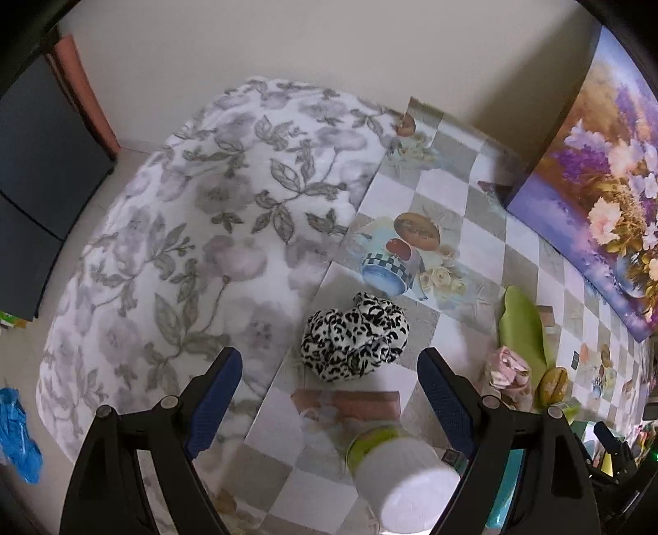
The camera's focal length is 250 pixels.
### Measure the flowered blanket at (173, 230) to the leopard-print scrunchie at (355, 338), straight line.
A) 0.132 m
B) 0.362 m
C) 0.219 m
D) 0.599 m
C

### Let me know whether the flowered blanket at (173, 230) is farther from the camera than 0.3 m.
A) No
B) Yes
A

### Which lies at a shorter distance from the camera: the surface at (485, 348) or the leopard-print scrunchie at (355, 338)?
A) the surface at (485, 348)
B) the leopard-print scrunchie at (355, 338)
B

### Is the surface at (216, 131) farther from the camera than the surface at (354, 353), or is it the other way around?
A) the surface at (354, 353)
B) the surface at (216, 131)
B

### farther from camera: the surface at (461, 151) or the surface at (393, 413)?
A) the surface at (393, 413)
B) the surface at (461, 151)
B

### What distance is the surface at (443, 157) from the camera at?
A) 0.203 m
B) 0.287 m
B

